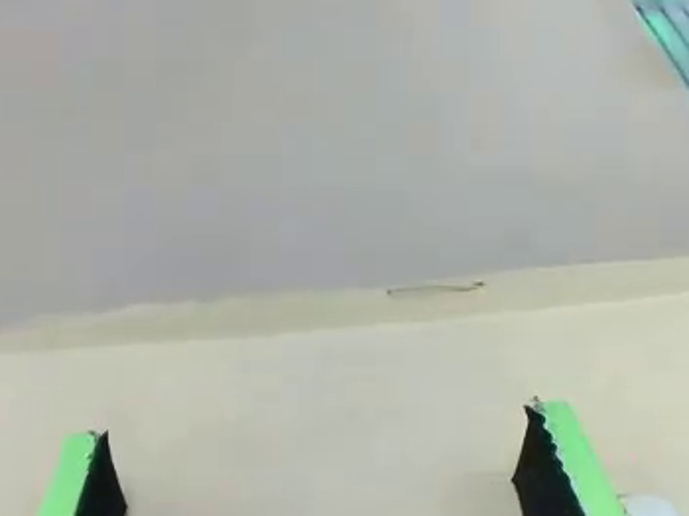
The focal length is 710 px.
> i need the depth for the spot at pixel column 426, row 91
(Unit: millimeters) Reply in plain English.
The spot at pixel column 426, row 91 has a depth from the camera of 372 mm.
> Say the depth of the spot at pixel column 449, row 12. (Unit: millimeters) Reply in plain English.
From where the picture was taken, the spot at pixel column 449, row 12 is about 423 mm away.
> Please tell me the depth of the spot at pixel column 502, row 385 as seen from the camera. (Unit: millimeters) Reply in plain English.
Measured from the camera, the spot at pixel column 502, row 385 is 160 mm away.
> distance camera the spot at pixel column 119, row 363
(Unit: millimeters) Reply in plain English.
The camera's distance to the spot at pixel column 119, row 363 comes out to 166 mm.
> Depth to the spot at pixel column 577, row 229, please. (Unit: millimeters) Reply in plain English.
The spot at pixel column 577, row 229 sits 310 mm from the camera.
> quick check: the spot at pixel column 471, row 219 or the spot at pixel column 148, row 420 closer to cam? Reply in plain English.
In this photo, of the spot at pixel column 471, row 219 and the spot at pixel column 148, row 420, the one closer to the camera is the spot at pixel column 148, row 420.
